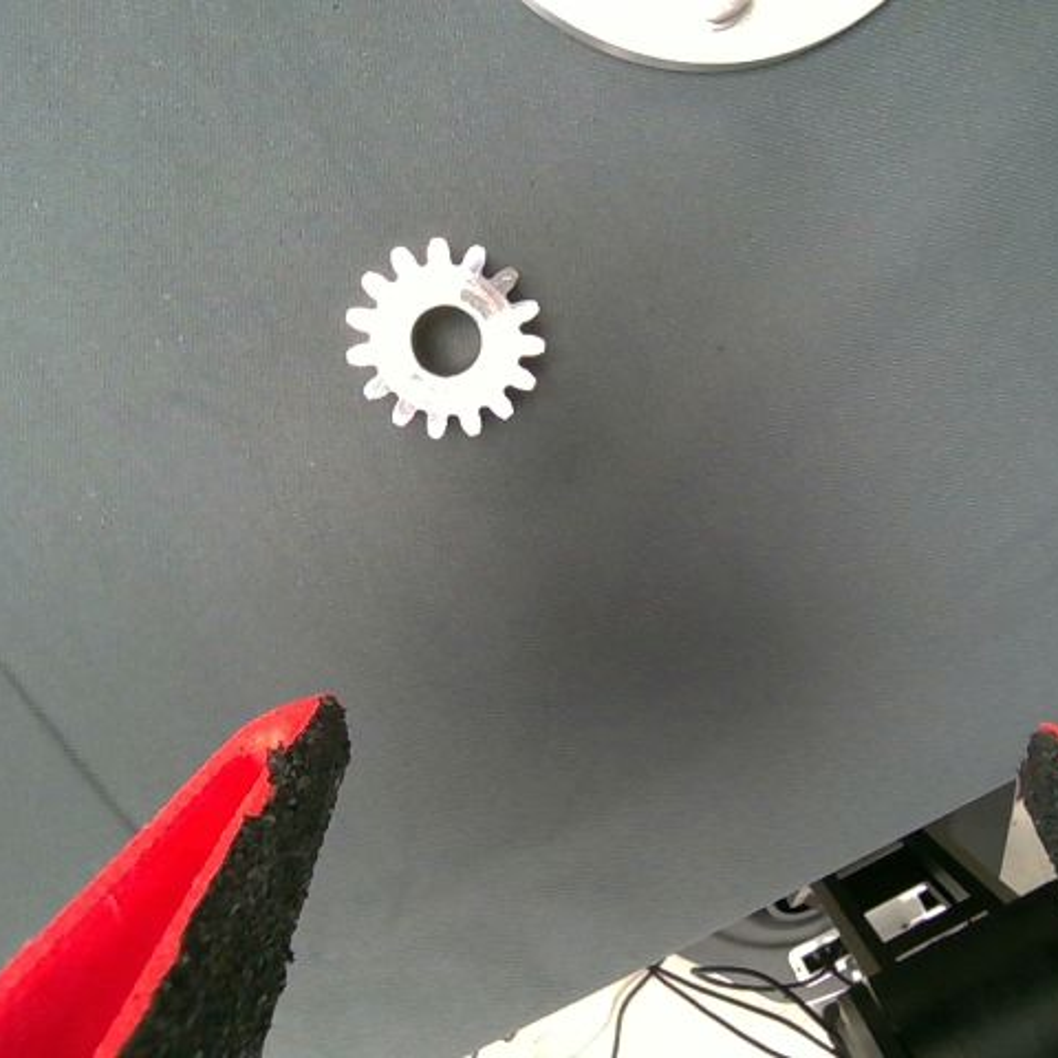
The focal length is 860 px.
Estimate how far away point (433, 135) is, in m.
0.191
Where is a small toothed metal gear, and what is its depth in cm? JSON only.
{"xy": [439, 285], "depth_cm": 17.7}
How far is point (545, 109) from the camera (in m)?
0.192
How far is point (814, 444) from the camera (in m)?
0.222
